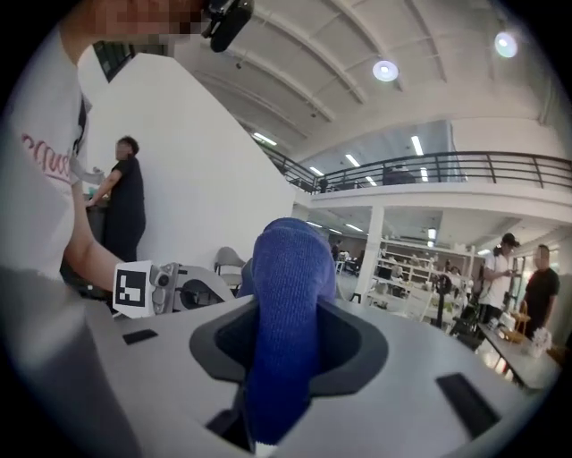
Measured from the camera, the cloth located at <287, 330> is 0.08 m away.
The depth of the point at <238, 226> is 2.00 m.
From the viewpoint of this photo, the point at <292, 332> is 0.08 m away.
